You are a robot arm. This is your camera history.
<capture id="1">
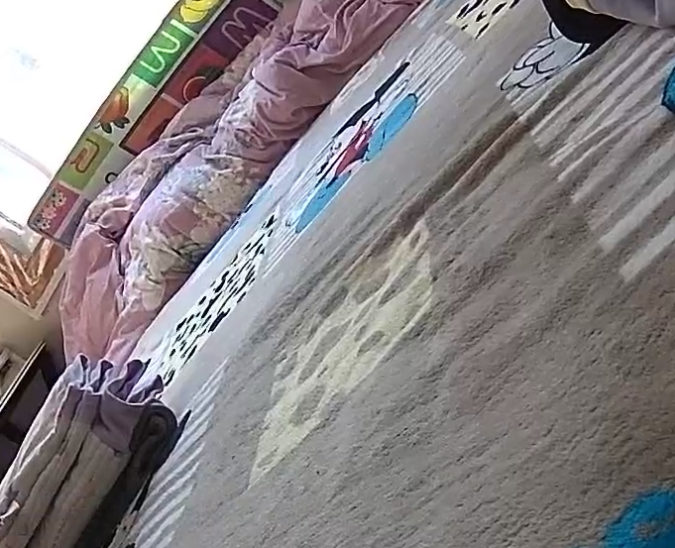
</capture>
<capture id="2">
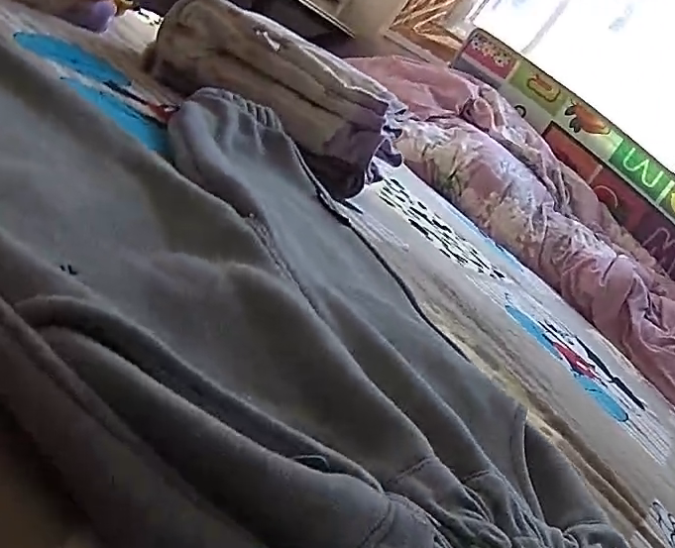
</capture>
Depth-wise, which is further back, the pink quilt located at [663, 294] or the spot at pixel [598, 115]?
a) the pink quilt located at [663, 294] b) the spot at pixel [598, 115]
b
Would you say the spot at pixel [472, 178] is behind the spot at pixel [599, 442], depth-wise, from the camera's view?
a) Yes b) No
a
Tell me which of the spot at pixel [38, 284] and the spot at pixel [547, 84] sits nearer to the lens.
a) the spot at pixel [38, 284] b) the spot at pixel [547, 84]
a
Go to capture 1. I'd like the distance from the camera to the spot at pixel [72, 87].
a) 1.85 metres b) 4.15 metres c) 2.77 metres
a
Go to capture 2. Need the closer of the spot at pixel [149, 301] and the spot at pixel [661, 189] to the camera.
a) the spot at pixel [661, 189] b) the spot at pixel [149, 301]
b
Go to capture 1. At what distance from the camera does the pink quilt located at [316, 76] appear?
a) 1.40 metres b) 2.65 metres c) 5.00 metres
a
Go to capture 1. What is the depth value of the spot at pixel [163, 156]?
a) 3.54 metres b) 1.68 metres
b
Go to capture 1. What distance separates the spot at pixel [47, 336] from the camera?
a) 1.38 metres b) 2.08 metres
b
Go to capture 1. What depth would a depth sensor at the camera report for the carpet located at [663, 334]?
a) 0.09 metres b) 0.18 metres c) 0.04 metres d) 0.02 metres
b
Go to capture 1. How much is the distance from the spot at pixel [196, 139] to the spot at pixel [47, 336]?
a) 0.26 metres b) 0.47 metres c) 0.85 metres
c
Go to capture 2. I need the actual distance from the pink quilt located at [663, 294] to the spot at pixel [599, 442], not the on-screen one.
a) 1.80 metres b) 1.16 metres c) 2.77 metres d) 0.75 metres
b
